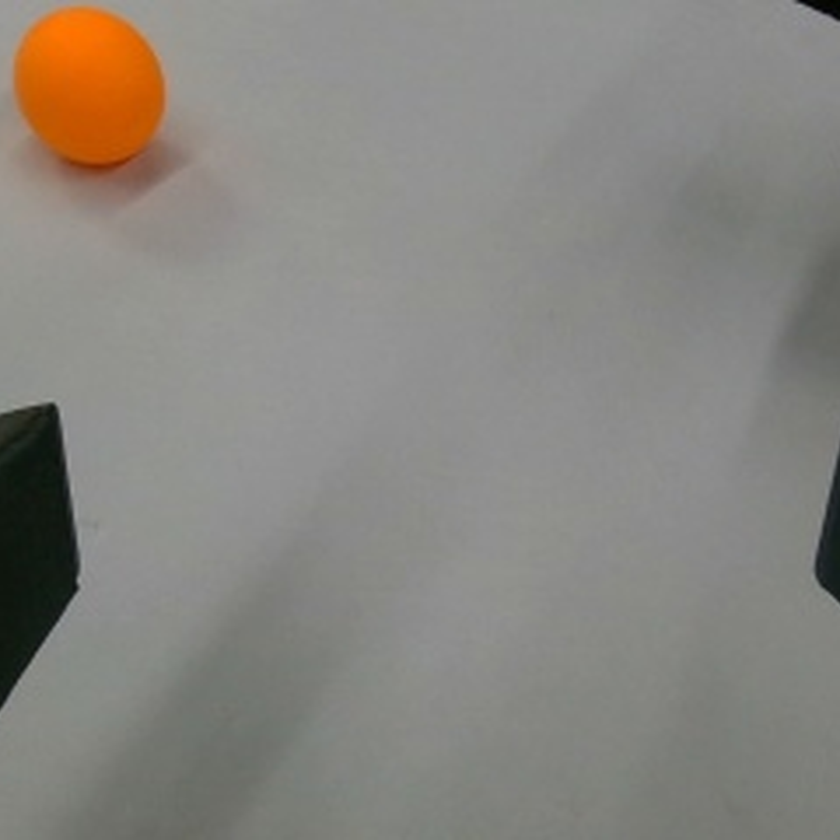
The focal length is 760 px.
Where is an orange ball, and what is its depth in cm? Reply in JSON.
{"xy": [89, 75], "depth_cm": 19.8}
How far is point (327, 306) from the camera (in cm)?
21.0
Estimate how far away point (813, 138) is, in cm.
30.2
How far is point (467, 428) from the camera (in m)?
0.196
